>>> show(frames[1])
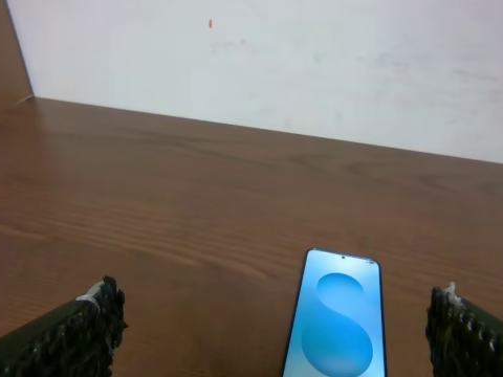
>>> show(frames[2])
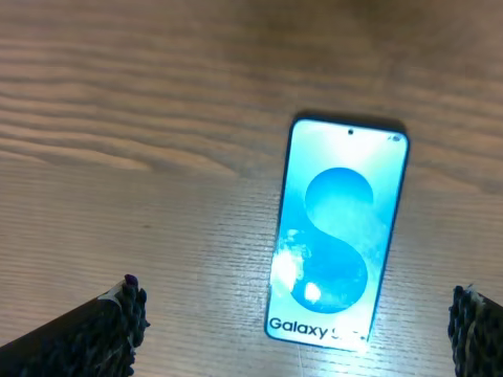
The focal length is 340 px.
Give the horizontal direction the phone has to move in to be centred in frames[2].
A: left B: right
A

